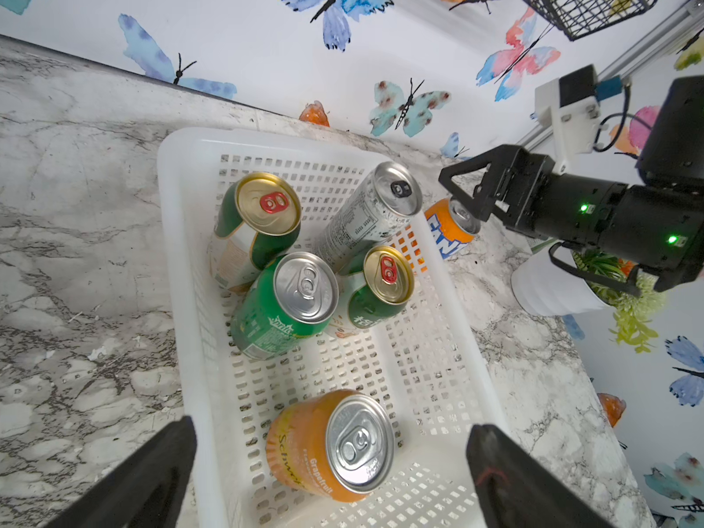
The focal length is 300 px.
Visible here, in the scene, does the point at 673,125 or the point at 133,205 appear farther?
the point at 133,205

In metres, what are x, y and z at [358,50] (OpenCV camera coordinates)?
(0.007, -0.283, 0.426)

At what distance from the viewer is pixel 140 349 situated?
0.244m

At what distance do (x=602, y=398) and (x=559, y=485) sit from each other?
2.471 ft

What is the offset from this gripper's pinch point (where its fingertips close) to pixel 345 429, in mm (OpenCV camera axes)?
(2, 50, 99)

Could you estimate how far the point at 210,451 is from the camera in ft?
0.527

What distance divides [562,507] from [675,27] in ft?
2.589

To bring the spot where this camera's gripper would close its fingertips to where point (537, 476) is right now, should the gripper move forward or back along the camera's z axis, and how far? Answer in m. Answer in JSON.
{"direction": "back", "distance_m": 0.023}

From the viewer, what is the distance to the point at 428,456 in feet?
1.058

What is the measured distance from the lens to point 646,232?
222 millimetres

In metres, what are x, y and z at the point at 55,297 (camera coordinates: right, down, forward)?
(-0.246, 0.026, 0.227)

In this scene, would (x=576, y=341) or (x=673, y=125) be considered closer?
(x=673, y=125)

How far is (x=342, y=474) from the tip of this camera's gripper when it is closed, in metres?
0.112

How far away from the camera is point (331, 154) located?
0.316m

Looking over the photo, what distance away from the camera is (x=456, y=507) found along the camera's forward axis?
25.2cm

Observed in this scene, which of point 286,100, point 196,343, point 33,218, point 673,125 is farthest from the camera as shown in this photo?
point 286,100

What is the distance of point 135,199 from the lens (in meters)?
0.290

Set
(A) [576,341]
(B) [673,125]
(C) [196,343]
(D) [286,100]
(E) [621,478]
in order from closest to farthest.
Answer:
(C) [196,343]
(B) [673,125]
(D) [286,100]
(E) [621,478]
(A) [576,341]

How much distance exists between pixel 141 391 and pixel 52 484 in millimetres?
71

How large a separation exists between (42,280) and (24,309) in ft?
0.079

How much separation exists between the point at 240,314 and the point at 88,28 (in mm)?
349

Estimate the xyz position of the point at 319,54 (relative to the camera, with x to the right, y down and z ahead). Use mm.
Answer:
(-46, -271, 413)

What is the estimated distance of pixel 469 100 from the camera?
56.5 centimetres

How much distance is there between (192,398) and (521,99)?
2.338ft

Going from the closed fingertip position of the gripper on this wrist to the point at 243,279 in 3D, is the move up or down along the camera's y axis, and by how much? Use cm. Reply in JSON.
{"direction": "up", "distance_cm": 3.8}

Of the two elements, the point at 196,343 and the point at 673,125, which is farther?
the point at 673,125

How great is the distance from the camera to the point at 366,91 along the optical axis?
1.586 ft
